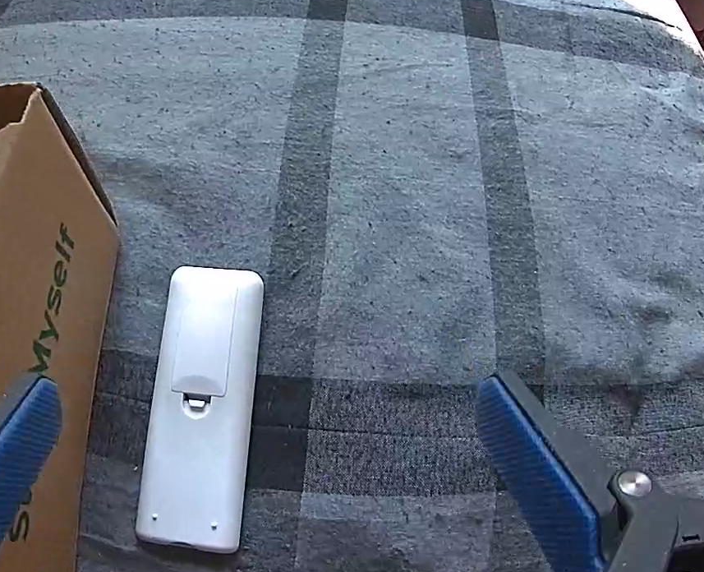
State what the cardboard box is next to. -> The cardboard box is next to a white remote control lying face down.
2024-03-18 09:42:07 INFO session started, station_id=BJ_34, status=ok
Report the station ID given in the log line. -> The station ID is BJ_34.
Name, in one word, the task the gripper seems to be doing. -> Grasping
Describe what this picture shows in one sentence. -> A gripper with blue-padded fingers is over a grey checked cloth on which a white remote control lies face down beside a brown cardboard box with green lettering.
Which is the more faraway one, point [675, 55] or point [374, 391]? -> It would be point [675, 55].
